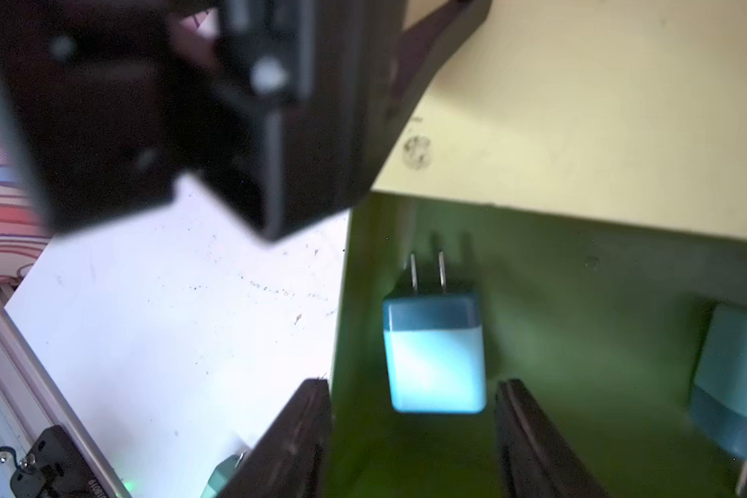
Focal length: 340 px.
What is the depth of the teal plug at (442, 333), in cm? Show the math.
Real size ≈ 4.1 cm
Edge pixels: (384, 338), (482, 330)
Size in pixels = sqrt((482 - 384)^2 + (338 - 330)^2) = 98 px
Distance from the camera = focal length * real size / size in pixels = 340 * 4.1 / 98 = 14.2 cm
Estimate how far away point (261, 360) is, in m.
0.328
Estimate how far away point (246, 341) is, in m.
0.335
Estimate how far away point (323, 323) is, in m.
0.322
